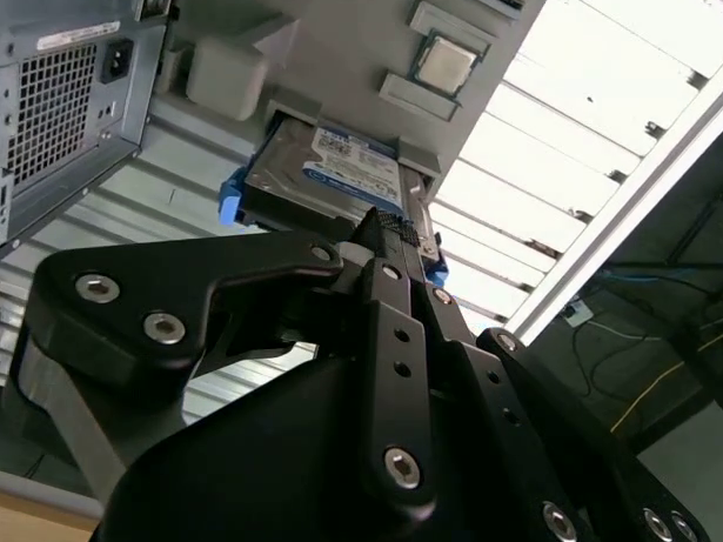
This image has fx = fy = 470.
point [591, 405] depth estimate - 164.5 cm
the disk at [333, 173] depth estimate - 25.9 cm
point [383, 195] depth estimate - 26.4 cm
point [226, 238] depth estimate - 10.0 cm
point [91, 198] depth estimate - 39.2 cm
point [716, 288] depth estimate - 134.9 cm
